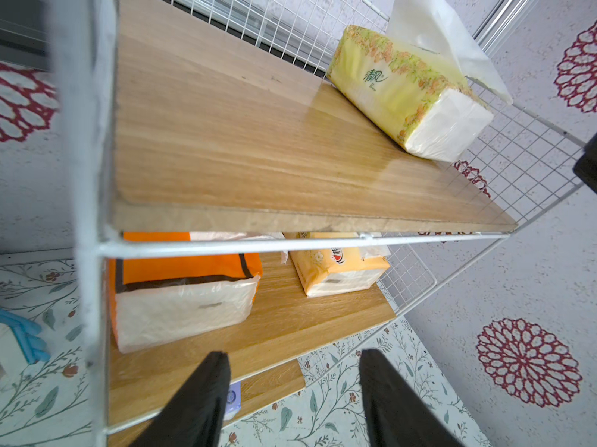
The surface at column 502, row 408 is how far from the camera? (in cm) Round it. Depth: 58cm.
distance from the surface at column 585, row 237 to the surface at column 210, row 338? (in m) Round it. That's roughly 0.68m.
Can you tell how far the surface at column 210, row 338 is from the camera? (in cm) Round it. 20cm or so.
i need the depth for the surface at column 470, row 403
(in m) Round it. Depth: 0.63m.
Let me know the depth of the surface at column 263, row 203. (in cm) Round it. Depth: 8cm.
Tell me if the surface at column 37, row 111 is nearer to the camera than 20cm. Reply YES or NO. NO
